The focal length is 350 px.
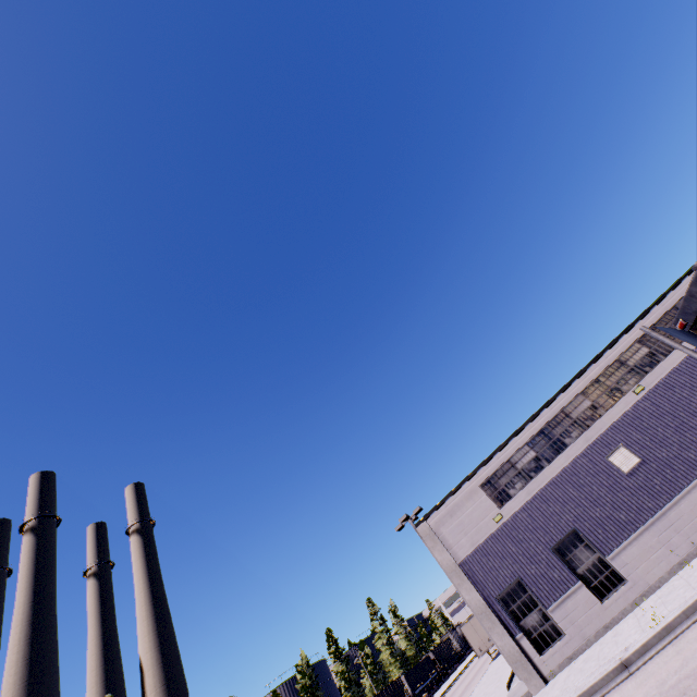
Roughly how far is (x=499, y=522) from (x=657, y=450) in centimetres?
791

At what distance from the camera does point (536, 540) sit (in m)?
16.8

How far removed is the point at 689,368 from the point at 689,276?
5226 mm

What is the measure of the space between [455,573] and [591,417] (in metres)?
10.5

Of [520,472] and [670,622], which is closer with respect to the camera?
[670,622]

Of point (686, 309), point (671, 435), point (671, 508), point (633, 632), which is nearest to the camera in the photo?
point (686, 309)

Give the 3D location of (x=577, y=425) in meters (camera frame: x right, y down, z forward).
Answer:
(11.84, 3.97, 18.00)

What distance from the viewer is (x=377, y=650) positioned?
243ft

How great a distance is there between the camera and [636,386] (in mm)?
17344

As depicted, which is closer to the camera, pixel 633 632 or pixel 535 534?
pixel 633 632

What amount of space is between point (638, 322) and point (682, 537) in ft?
33.2

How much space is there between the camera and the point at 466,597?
17.0 meters

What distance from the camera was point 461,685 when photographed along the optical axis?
39312 millimetres

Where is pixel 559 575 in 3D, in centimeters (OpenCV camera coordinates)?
(958, 1032, 1584)

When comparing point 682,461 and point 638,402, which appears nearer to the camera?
point 682,461

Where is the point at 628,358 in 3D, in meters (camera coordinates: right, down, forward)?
(14.57, 0.54, 18.11)

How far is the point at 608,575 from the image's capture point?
15164 mm

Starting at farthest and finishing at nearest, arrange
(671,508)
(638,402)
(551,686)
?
1. (638,402)
2. (671,508)
3. (551,686)

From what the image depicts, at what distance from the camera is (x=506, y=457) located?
18859 mm

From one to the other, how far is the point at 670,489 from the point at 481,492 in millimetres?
7894

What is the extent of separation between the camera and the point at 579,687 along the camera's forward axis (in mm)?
11562

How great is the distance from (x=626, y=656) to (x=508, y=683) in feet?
46.0

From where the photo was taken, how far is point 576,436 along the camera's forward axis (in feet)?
58.5
